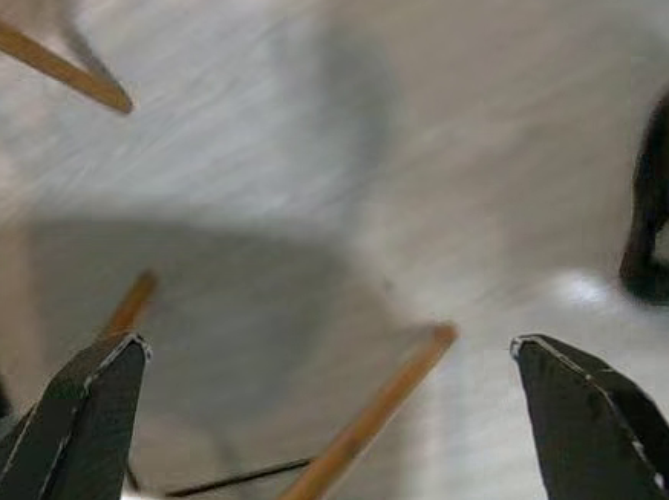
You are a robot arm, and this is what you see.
<question>Say which is more distant from the camera: the spot at pixel (616, 390) or the spot at pixel (479, 410).</question>
<answer>The spot at pixel (479, 410).</answer>
<question>What's the distance from my viewpoint to the spot at pixel (328, 31)?</question>
<answer>Approx. 24.8 inches.</answer>
<question>Check which of the spot at pixel (582, 389) and the spot at pixel (643, 126) is farther from the camera.</question>
<answer>The spot at pixel (643, 126).</answer>
<question>Find the depth of the spot at pixel (663, 485).</question>
<answer>Approx. 2.9 inches.</answer>
